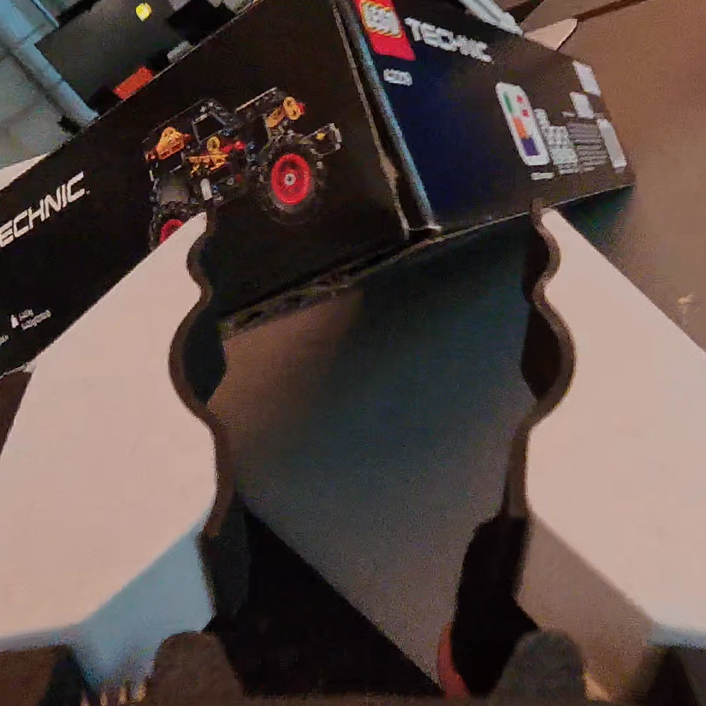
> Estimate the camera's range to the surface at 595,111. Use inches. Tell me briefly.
Measured from the camera, the surface at 595,111 is 13.1 inches away.
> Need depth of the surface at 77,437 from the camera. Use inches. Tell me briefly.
The depth of the surface at 77,437 is 3.3 inches.
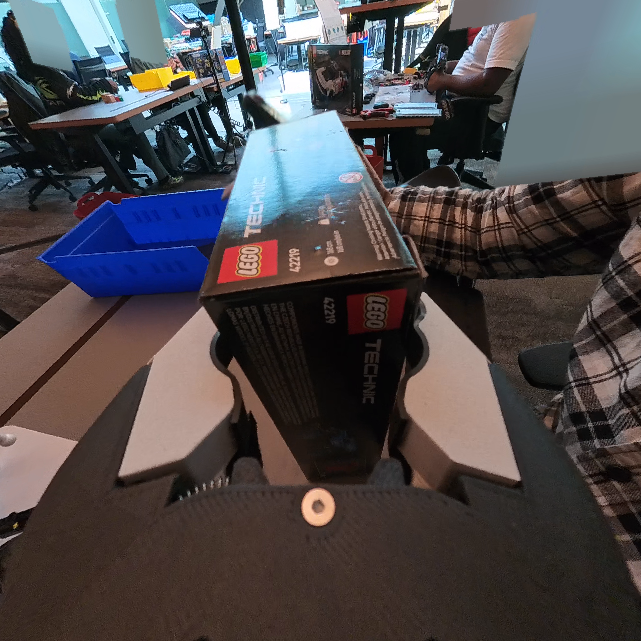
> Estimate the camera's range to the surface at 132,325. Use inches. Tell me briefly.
Measured from the camera, the surface at 132,325 is 18.2 inches away.
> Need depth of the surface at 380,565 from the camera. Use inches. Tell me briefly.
The depth of the surface at 380,565 is 1.7 inches.
